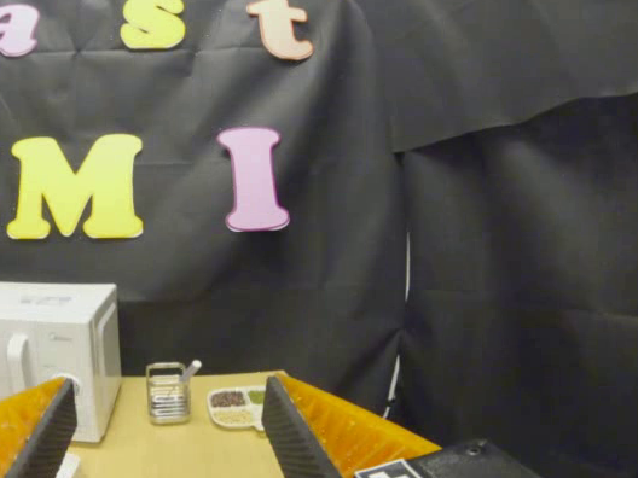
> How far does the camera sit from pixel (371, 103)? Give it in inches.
44.5
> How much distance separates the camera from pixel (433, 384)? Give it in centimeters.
99.3
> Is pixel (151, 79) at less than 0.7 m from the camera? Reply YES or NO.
NO
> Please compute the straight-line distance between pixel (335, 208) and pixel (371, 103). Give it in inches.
15.4
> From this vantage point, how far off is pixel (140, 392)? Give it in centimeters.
68.6
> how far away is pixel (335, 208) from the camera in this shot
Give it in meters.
1.084
